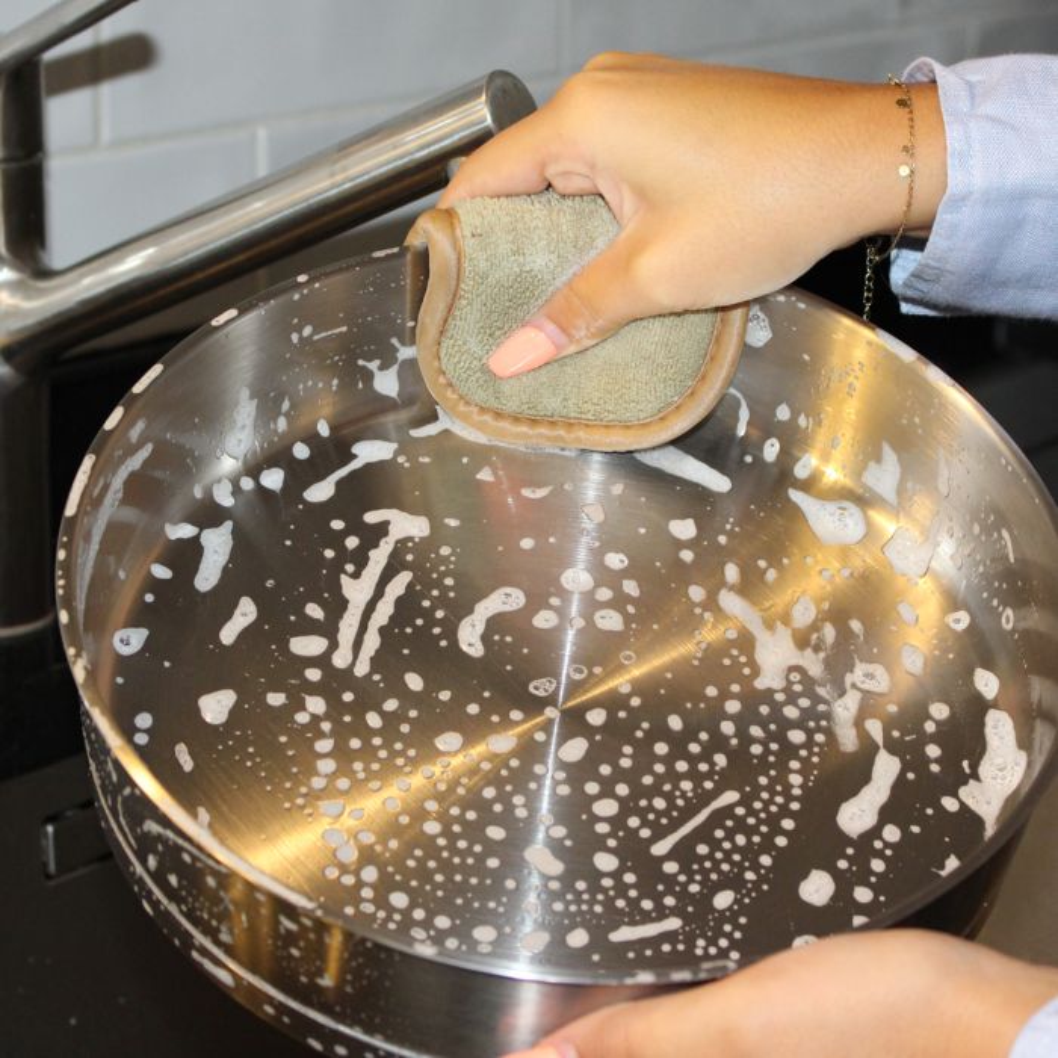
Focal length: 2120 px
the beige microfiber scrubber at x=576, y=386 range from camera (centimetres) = 66
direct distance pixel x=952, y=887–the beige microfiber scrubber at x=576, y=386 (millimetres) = 222
